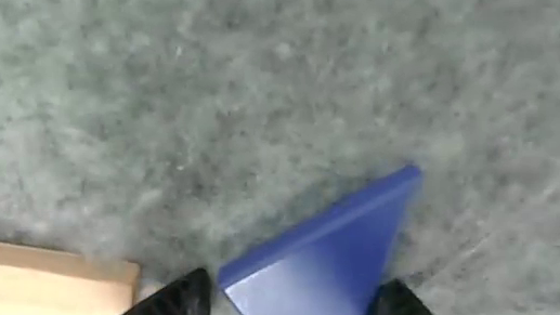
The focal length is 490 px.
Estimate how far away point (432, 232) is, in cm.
10.8
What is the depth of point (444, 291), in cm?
11.4
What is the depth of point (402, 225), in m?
0.108
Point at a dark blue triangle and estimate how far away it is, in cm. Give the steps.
Pixel: (302, 287)
Edges: (259, 245), (374, 292)
Size in the image = sqrt((374 - 259)**2 + (292 - 245)**2) = 124 px
Physical size ~ 2.7 cm
Depth = focal length * physical size / size in the image = 490 * 2.7 / 124 = 10.7 cm
